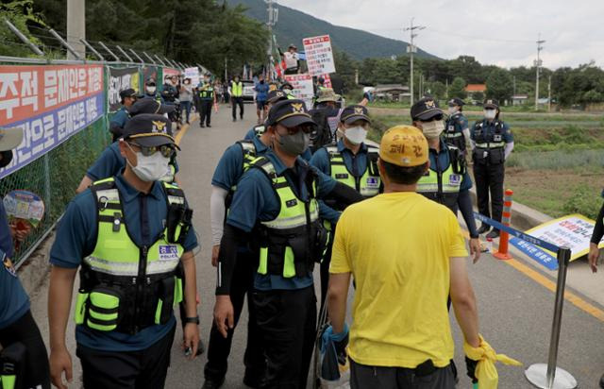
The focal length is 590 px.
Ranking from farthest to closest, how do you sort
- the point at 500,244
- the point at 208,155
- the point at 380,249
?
the point at 208,155 → the point at 500,244 → the point at 380,249

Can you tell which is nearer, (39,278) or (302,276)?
(302,276)

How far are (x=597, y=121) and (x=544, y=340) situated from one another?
194 feet

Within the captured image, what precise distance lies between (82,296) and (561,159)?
61.2 feet

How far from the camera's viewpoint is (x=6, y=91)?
5.14 metres

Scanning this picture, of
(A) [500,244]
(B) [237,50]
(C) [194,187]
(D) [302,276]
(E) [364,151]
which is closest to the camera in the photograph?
(D) [302,276]

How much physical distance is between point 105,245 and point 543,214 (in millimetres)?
7934

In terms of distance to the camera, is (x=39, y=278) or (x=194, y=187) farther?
(x=194, y=187)

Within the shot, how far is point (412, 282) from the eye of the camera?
255 cm

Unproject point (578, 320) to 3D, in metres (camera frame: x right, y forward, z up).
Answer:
(2.59, 5.55, -1.18)

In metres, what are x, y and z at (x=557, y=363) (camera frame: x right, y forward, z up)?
(2.04, 4.75, -1.35)

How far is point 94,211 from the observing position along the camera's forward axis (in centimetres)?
278

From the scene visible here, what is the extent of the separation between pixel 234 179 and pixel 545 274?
4.26m

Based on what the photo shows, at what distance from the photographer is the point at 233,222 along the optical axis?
11.1 ft

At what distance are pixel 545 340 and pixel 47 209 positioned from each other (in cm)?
579

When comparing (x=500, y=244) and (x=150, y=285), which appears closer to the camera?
(x=150, y=285)

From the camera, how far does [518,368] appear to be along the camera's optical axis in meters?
4.64

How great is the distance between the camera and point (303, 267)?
11.6ft

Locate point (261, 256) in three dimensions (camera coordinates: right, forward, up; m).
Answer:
(-0.24, 3.52, -0.37)

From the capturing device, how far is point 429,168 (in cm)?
486

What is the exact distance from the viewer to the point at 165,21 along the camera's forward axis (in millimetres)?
51719

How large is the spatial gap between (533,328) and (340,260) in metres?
3.37

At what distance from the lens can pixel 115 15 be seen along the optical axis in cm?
3619
